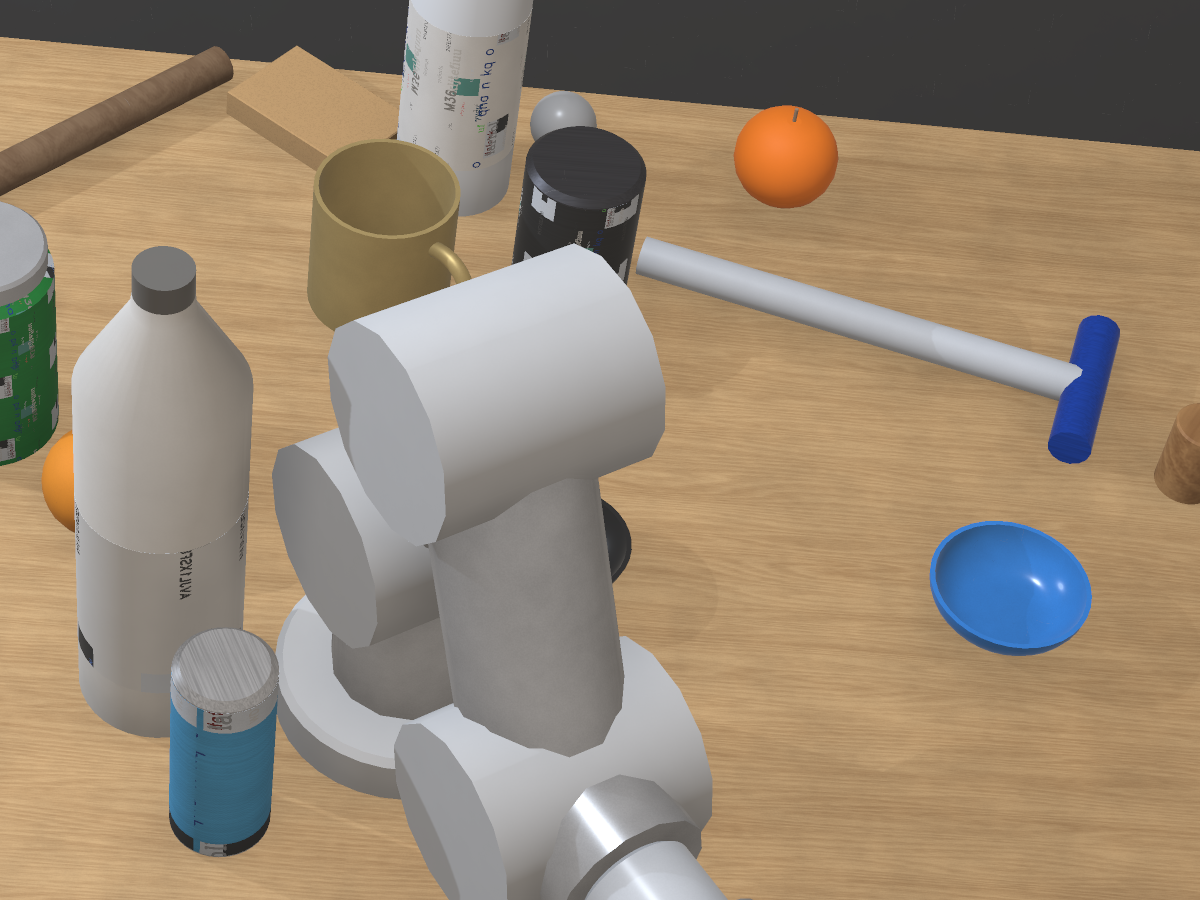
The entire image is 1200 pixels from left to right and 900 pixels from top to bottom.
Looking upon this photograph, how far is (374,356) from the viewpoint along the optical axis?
49.52 inches

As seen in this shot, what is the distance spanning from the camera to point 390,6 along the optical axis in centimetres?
210.7

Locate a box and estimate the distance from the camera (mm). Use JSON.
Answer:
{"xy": [310, 108], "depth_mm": 1827}

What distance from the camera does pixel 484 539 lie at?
4.229 feet

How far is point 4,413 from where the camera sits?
1.58 metres

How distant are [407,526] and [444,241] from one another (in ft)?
1.38

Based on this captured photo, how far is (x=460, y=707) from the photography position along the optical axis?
4.420 feet

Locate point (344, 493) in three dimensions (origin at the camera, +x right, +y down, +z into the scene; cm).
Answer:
(-12.4, 2.1, 135.2)

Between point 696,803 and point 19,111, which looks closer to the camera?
point 696,803

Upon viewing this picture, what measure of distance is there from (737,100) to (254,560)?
739 millimetres

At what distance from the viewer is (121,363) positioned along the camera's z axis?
4.334 ft

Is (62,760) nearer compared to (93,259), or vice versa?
(62,760)

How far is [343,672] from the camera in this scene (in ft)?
4.88

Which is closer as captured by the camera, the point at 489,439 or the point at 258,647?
the point at 489,439

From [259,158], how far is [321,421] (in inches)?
9.24

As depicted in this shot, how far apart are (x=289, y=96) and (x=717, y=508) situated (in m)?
0.42

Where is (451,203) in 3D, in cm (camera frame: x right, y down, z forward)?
(-9.1, -15.1, 170.6)

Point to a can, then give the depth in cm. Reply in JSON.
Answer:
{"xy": [581, 196], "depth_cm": 166.9}

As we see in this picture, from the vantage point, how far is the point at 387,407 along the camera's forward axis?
4.149 feet
